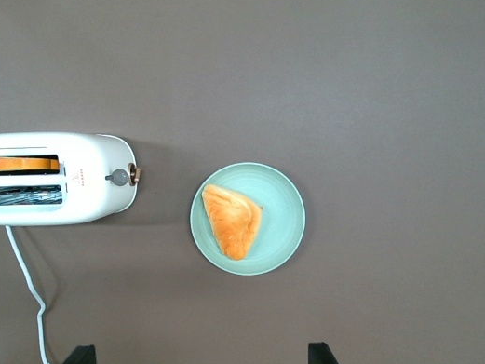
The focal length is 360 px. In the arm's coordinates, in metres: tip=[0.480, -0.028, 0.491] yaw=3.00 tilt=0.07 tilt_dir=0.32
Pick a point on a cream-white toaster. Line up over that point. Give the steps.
Cream-white toaster: pixel (85, 182)
Going straight down, the gripper lands at: (241, 205)
Offset right in the picture ≈ -0.205 m
Offset up in the picture ≈ 0.052 m
Picture right, in the arm's axes = (cos(yaw), sin(yaw)) = (cos(3.00), sin(3.00)) = (-0.990, 0.141)
Picture up, in the arm's axes = (-sin(yaw), cos(yaw)) = (-0.141, -0.990)
Move = offset right * picture right + offset up * picture up = -0.205 * (-0.990, 0.141) + 0.052 * (-0.141, -0.990) = (0.196, -0.080) m
New position = tip + move = (0.480, -0.028) + (0.196, -0.080) = (0.676, -0.108) m
Distance to move = sqrt(0.196^2 + (-0.080)^2) = 0.212 m
Already lined up (within 0.02 m)? 0.212 >= 0.02, so no
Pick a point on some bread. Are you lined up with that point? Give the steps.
Bread: pixel (234, 216)
Going straight down, the gripper lands at: (241, 205)
Offset right in the picture ≈ -0.012 m
Offset up in the picture ≈ -0.017 m
Picture right, in the arm's axes = (cos(yaw), sin(yaw)) = (cos(3.00), sin(3.00)) = (-0.990, 0.141)
Picture up, in the arm's axes = (-sin(yaw), cos(yaw)) = (-0.141, -0.990)
Move = offset right * picture right + offset up * picture up = -0.012 * (-0.990, 0.141) + (-0.017) * (-0.141, -0.990) = (0.014, 0.015) m
New position = tip + move = (0.480, -0.028) + (0.014, 0.015) = (0.494, -0.013) m
Distance to move = sqrt(0.014^2 + 0.015^2) = 0.021 m
Lined up (within 0.02 m)? 0.021 >= 0.02, so no
